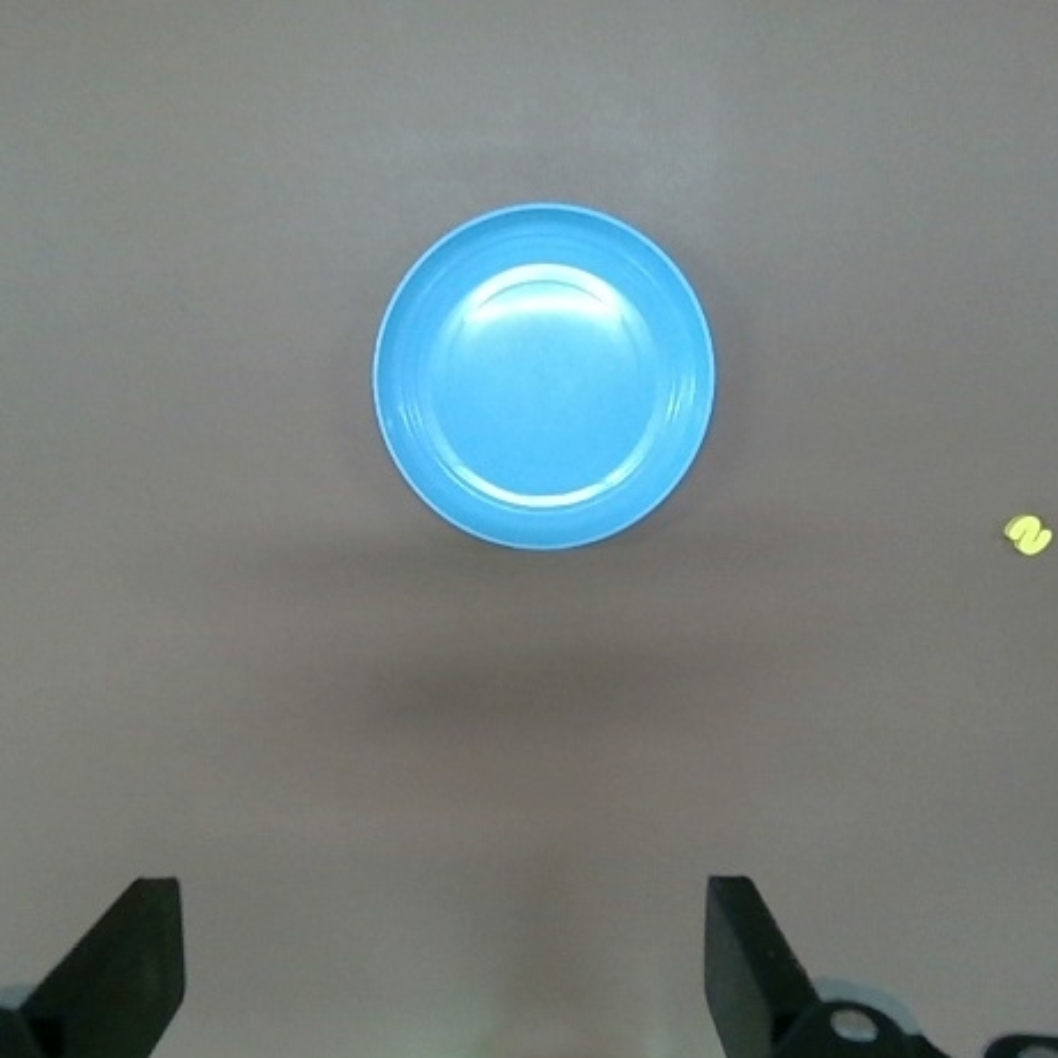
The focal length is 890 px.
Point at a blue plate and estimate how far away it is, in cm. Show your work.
Pixel: (545, 356)
Edge pixels: (543, 205), (543, 547)
Size in the image = 547 - 205 = 342 px
Real size ≈ 19.6 cm
Depth = focal length · real size / size in the image = 890 · 19.6 / 342 = 51.0 cm
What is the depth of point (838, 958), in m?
0.624
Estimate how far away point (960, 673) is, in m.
0.571
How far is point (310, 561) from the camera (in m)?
0.570
